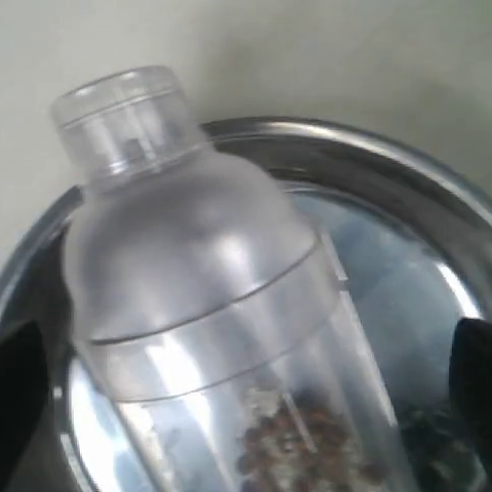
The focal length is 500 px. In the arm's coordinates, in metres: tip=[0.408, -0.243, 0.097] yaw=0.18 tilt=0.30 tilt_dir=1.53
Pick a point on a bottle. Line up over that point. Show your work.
Bottle: pixel (217, 332)
Going straight down, the gripper lands at: (230, 282)
Error right in the picture ≈ -0.008 m
Error up in the picture ≈ 0.003 m
Picture right, in the arm's axes = (cos(yaw), sin(yaw)) = (cos(0.18), sin(0.18)) = (0.984, 0.179)
Picture up, in the arm's axes = (-sin(yaw), cos(yaw)) = (-0.179, 0.984)
Move = error right · picture right + error up · picture up = -0.008 · (0.984, 0.179) + 0.003 · (-0.179, 0.984) = (-0.008, 0.002) m
Target = tip + move = (0.408, -0.243) + (-0.008, 0.002) = (0.400, -0.241) m
Length of the move = √((-0.008)² + 0.002²) = 0.008 m
Lined up before the move (within 0.02 m)? 0.008 < 0.02, so yes
